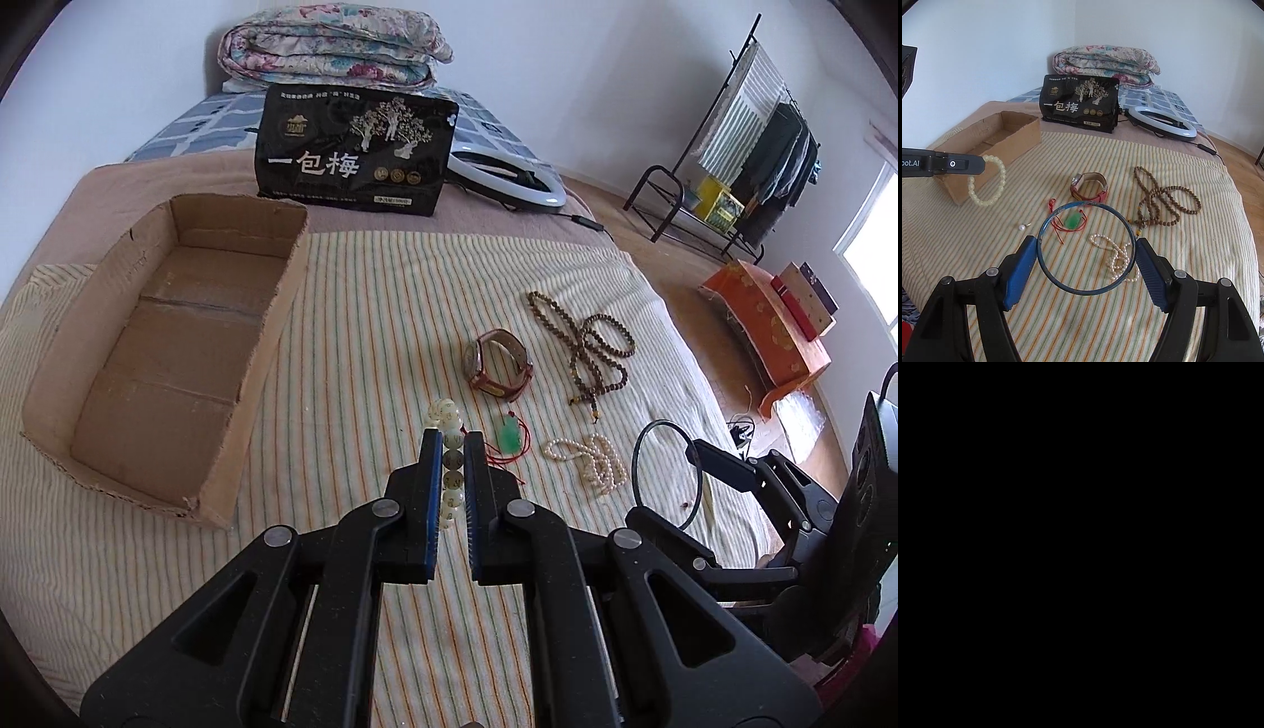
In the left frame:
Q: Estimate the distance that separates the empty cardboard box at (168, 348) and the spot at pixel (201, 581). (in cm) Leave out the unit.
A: 17.6
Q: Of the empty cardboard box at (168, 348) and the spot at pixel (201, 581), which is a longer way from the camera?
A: empty cardboard box at (168, 348)
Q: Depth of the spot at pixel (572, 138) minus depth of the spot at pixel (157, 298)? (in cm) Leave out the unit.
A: 136.1
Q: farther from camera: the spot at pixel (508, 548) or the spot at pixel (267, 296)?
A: spot at pixel (267, 296)
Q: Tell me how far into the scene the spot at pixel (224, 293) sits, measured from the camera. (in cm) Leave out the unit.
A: 25.1
